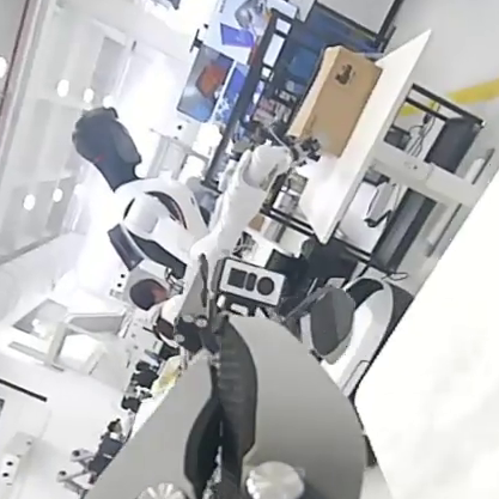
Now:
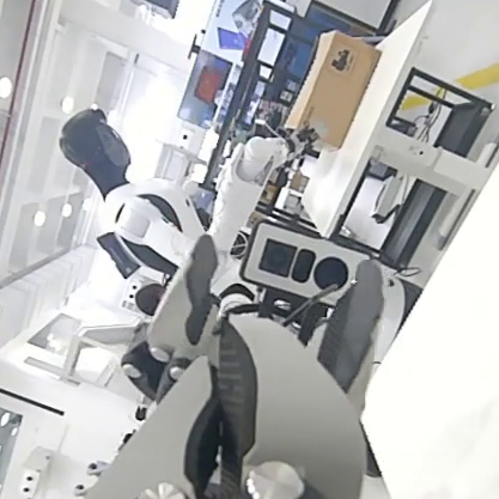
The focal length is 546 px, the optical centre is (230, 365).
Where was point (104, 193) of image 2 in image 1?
[113, 187]
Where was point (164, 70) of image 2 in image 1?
[162, 58]
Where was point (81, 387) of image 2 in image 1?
[65, 373]
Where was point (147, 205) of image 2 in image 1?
[156, 202]
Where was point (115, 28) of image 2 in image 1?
[114, 13]
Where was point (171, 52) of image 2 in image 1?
[170, 41]
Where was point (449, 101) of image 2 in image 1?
[442, 114]
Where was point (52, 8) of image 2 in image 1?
out of view
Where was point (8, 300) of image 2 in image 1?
out of view
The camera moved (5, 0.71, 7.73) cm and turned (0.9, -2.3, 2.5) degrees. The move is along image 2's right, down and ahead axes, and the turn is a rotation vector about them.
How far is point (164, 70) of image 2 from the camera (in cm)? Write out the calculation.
Same point in image 1: (162, 58)
Lens distortion: small
With the camera's turn undone = (162, 58) rotated by (-0.9, 2.3, -2.5) degrees = (172, 73)
Shift in x = 172 - 164 = 8 px, too small to triangulate
Estimated depth ~ 504.3 cm
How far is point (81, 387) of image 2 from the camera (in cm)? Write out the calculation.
Same point in image 1: (65, 373)
Lens distortion: small
With the camera's turn undone = (65, 373) rotated by (-0.9, 2.3, -2.5) degrees = (89, 388)
Shift in x = 89 - 81 = 8 px, too small to triangulate
Estimated depth ~ 542.9 cm
